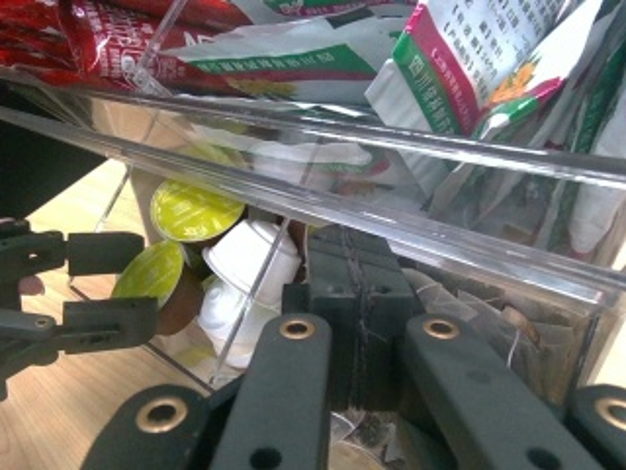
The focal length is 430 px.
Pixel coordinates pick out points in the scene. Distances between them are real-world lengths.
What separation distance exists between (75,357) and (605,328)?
334 millimetres

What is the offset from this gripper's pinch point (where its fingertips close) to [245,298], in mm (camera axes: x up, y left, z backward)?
(-24, 39, -91)

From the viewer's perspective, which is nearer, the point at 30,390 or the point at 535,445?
the point at 535,445

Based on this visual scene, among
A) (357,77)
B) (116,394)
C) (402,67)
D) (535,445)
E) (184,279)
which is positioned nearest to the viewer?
(535,445)

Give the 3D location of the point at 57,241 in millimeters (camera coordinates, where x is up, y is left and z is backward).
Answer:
(-4, 139, -229)

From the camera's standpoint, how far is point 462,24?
0.101 meters

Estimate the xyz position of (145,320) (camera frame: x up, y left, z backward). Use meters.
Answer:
(-0.039, 0.077, -0.195)

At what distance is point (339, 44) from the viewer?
0.106m

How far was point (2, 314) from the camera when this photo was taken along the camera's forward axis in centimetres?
17.2

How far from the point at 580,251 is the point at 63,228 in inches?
19.00

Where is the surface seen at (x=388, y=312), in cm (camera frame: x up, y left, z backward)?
(-1.4, -1.4, -7.8)

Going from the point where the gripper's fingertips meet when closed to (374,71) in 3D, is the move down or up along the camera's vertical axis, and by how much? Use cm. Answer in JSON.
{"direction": "up", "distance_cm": 5.1}

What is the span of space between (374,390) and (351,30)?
0.266 feet

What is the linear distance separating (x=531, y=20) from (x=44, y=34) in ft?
0.517

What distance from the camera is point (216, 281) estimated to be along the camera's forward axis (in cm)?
23.8

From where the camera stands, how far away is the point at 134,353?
309 millimetres

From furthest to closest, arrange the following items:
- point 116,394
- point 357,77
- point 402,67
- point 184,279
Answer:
point 116,394 > point 184,279 > point 357,77 > point 402,67

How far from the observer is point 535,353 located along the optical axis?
17.8cm

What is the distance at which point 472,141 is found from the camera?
73 mm

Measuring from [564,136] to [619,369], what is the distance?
0.191 m

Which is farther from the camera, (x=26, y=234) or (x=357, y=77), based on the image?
(x=26, y=234)

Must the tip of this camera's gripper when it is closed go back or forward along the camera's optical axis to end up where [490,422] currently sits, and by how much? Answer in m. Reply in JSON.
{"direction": "back", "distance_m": 0.061}

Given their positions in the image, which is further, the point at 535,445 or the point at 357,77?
the point at 357,77

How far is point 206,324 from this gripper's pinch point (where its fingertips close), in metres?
0.141

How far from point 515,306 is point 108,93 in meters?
0.177

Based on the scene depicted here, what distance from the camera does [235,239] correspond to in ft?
0.719

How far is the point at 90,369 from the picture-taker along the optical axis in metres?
0.307
